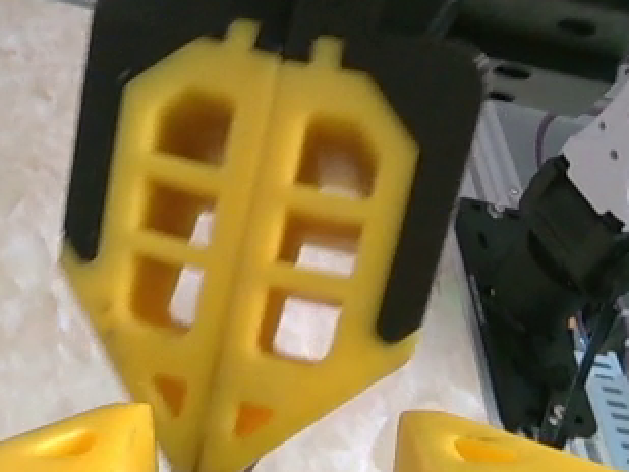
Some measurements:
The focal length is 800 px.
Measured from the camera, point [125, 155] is 10 centimetres away.
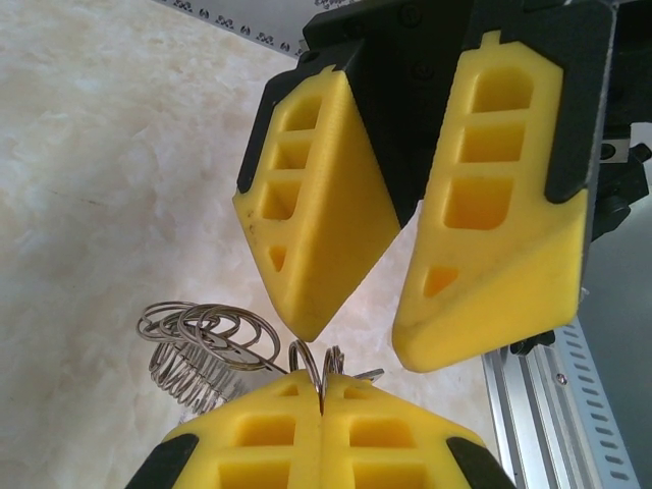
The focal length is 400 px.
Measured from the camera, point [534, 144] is 7 centimetres away.
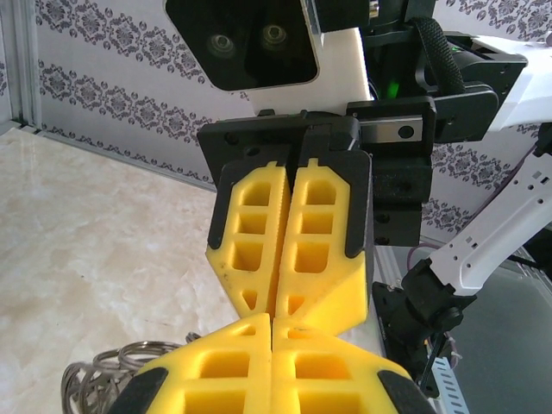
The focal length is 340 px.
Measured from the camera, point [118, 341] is 40 centimetres away.
